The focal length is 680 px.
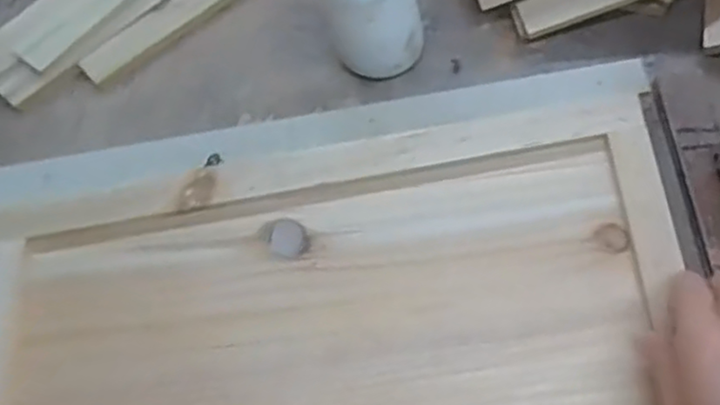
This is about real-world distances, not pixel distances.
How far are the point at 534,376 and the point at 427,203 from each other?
0.129m

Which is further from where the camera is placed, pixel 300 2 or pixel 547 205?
pixel 300 2

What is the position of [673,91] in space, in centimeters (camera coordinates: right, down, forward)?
(22.0, -7.7, 44.4)

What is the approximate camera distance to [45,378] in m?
0.436

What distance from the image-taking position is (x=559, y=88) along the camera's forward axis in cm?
45.5

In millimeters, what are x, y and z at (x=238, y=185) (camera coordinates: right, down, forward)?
(-73, -11, 468)

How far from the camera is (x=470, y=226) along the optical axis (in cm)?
43.7

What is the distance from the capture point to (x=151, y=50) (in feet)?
1.790

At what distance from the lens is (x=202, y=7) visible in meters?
0.558

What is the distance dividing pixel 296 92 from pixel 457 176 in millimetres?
141

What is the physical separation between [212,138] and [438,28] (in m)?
0.179

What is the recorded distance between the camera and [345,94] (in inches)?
19.77

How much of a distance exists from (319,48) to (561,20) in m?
0.179

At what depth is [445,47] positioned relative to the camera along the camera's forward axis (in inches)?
19.85

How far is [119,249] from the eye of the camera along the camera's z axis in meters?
0.463

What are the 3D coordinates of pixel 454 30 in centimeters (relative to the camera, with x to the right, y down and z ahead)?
(7.5, -12.9, 50.9)

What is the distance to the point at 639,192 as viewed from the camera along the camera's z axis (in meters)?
0.415

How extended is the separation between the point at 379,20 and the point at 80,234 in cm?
23.0

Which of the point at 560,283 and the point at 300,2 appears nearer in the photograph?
the point at 560,283

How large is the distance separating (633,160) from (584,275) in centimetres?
8.3

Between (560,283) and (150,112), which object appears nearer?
(560,283)
